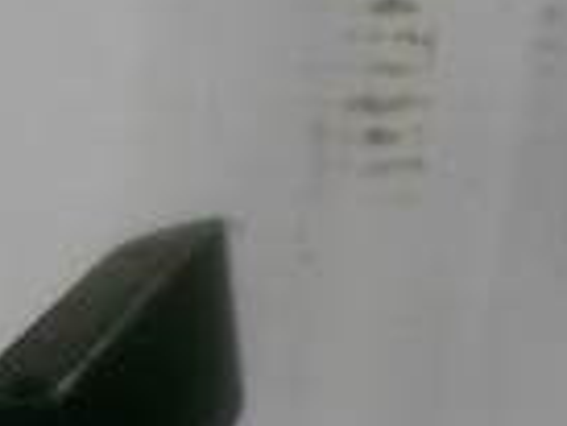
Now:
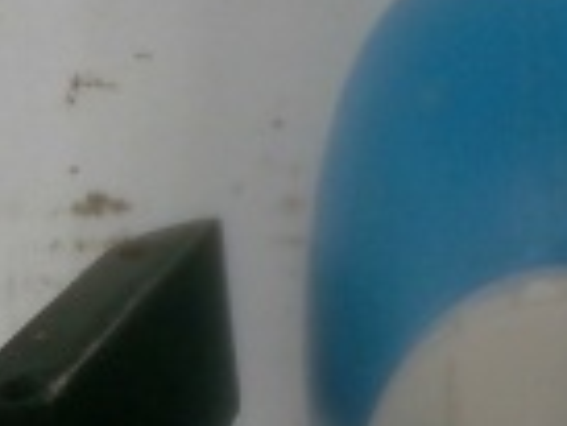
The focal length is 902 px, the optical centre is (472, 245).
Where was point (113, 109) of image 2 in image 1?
out of view
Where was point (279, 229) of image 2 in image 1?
[539, 36]
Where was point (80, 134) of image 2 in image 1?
out of view
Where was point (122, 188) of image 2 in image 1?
out of view
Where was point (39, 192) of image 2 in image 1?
out of view
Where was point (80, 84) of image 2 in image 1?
out of view
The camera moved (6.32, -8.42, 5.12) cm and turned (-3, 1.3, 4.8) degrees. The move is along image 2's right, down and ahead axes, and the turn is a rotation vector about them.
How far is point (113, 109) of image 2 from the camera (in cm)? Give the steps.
Same point in image 1: out of view, so can't triangulate
Estimated depth ≈ 24.9 cm
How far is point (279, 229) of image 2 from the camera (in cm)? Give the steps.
Same point in image 1: (539, 36)
Lens distortion: small
With the camera's turn undone = (539, 36) rotated by (3, -1.3, -4.8) degrees = (499, -18)
Shift in y = -18 - 229 = -247 px
Pixels from centre = -18 - 245 = -263 px
Depth = (focal length · move down - pixels from centre · move ahead) / shift = (902 · (-8.42) - (-263) · 5.12) / (-247) = (-7594.84 - (-1346.56)) / (-247) = -6248.28 / (-247) = 25.3 cm
